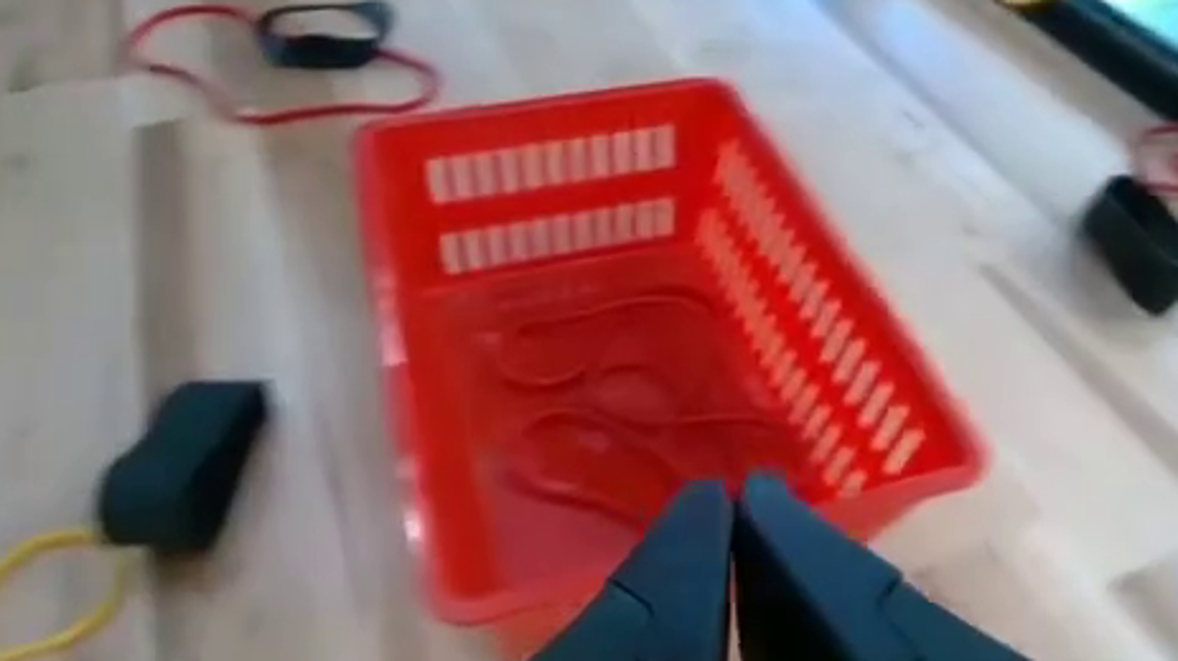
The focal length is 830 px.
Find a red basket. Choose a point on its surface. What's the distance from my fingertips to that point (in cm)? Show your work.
Where the fingertips would meet: pixel (741, 514), depth ≈ 10.9 cm
Red basket: pixel (644, 329), depth ≈ 25.9 cm
Forward = object depth - fingertip depth = 25.9 - 10.9 = 15.0 cm
Right of the fingertips ≈ -1.6 cm
Down from the fingertips ≈ -3.2 cm
Straight-line distance = √(forward² + right² + down²) = √(15.0² + (-1.6)² + (-3.2)²) = 15.4 cm
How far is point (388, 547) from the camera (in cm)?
20.8
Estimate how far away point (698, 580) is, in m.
0.07
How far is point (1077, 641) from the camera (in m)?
0.20
